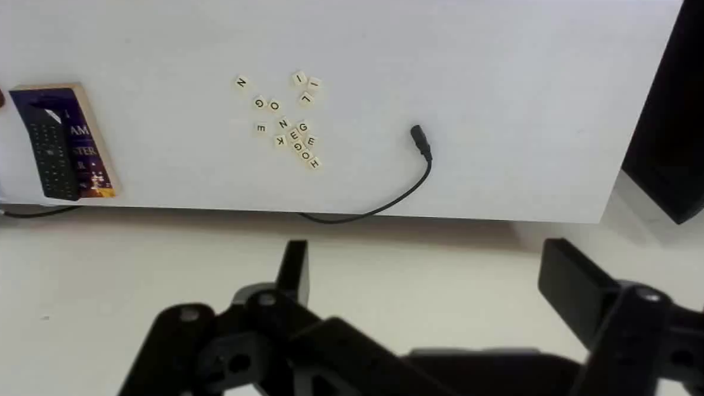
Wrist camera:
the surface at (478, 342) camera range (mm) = 659
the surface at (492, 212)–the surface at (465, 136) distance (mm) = 159
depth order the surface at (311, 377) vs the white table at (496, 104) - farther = white table at (496, 104)
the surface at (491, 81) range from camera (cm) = 64
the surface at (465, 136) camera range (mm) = 691
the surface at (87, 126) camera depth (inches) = 27
